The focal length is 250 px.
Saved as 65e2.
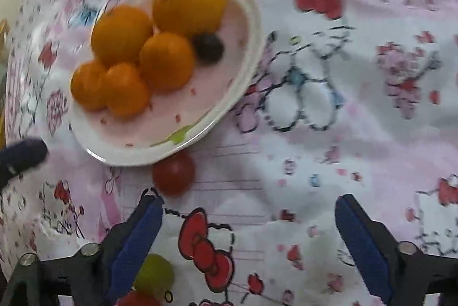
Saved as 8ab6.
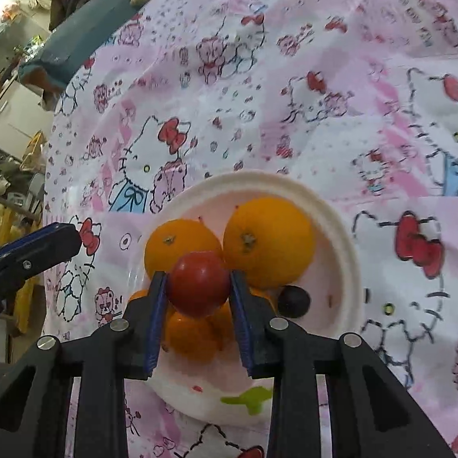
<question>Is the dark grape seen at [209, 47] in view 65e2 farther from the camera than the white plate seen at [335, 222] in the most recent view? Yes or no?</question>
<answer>Yes.</answer>
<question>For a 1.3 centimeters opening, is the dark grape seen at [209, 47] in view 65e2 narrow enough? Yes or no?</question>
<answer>No.</answer>
